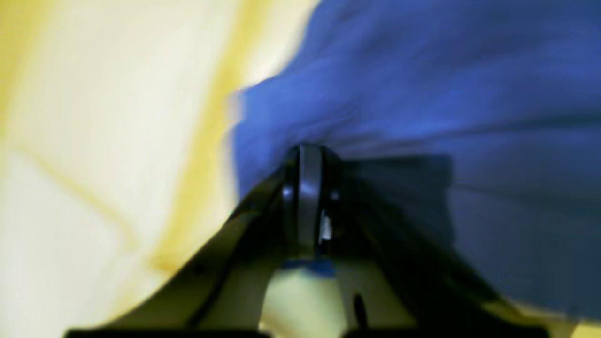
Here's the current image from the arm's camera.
more distant: the point at (x=76, y=56) or the point at (x=242, y=119) ... The point at (x=76, y=56)
estimated 3D distance, the point at (x=168, y=39) to the point at (x=488, y=174) ... 15 centimeters
closest to lens, the point at (x=165, y=77) or the point at (x=304, y=222) ... The point at (x=304, y=222)
the point at (x=168, y=39) distance to camera ... 12 centimeters
the point at (x=387, y=19) distance from the point at (x=242, y=119) ... 7 centimeters
true distance the point at (x=76, y=56) to the point at (x=165, y=77) ... 7 centimeters
